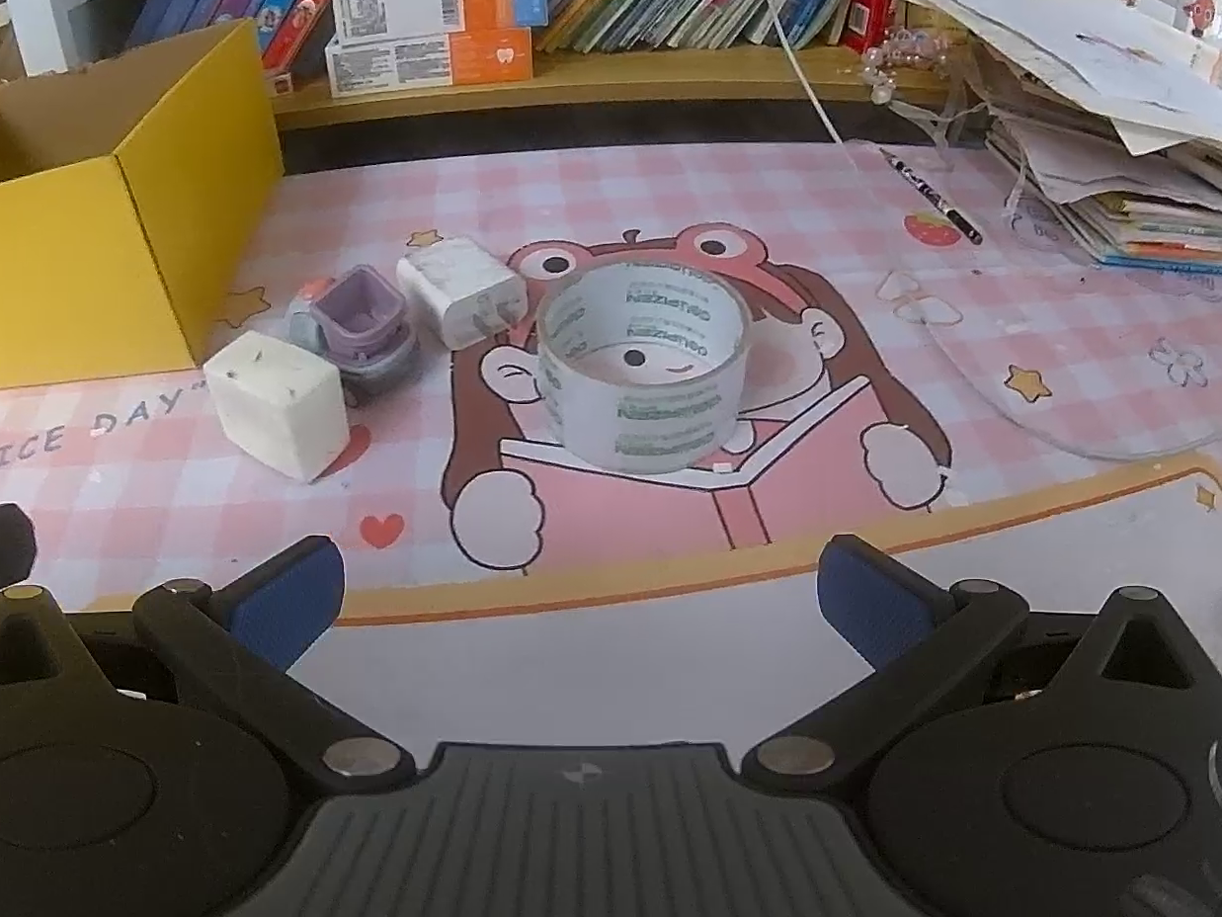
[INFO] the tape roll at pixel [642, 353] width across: 3.0 in.
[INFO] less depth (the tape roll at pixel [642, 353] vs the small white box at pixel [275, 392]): The small white box.
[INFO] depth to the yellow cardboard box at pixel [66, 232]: 10.5 in.
